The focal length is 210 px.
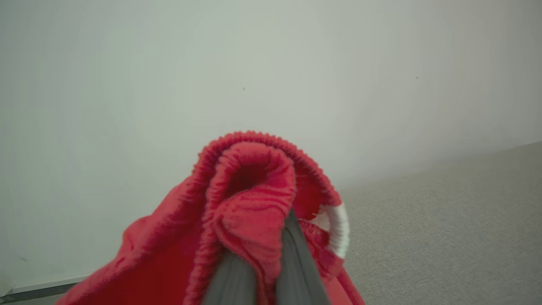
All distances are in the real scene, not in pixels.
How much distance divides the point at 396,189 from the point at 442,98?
50.2 centimetres

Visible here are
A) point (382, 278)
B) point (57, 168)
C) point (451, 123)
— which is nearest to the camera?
point (382, 278)

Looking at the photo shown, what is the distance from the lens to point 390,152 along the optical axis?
2.372 feet

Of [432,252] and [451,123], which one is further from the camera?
[451,123]

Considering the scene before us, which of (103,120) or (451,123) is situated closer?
(103,120)

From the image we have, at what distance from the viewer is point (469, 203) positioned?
0.324 metres

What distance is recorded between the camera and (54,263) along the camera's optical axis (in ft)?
2.323

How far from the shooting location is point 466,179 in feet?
1.261

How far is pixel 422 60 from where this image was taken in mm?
612

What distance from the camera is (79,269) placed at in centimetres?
73.1

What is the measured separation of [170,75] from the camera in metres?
0.550

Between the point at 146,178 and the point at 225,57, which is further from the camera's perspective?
the point at 146,178

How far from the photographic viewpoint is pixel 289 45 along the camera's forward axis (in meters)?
0.560

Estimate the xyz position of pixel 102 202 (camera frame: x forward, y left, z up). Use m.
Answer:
(0.651, 0.545, -0.108)

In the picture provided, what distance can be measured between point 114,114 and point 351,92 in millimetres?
694

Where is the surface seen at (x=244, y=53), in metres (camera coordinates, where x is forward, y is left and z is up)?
(0.554, 0.071, 0.313)

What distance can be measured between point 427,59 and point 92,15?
938 millimetres

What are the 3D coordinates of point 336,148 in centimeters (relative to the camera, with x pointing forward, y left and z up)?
(69.2, -22.3, 7.1)

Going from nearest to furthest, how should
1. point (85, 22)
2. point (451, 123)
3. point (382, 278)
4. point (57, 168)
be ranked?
point (382, 278), point (85, 22), point (57, 168), point (451, 123)

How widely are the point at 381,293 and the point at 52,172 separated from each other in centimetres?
88.4

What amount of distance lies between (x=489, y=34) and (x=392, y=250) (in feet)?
2.663

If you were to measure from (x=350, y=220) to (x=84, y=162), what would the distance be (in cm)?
74.8

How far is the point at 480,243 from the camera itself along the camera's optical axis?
0.840 ft
